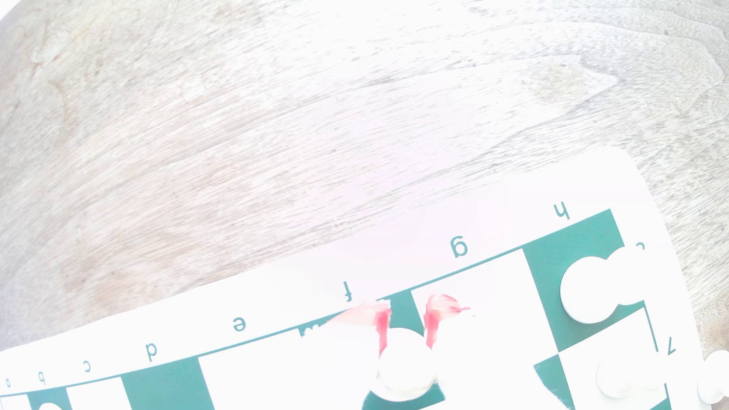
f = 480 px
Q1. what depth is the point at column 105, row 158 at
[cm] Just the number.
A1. 17.3

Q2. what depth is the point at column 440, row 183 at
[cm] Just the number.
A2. 15.5

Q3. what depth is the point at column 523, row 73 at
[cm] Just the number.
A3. 16.5

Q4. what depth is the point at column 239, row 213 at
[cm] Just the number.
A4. 15.9

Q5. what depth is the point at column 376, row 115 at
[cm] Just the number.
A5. 16.5

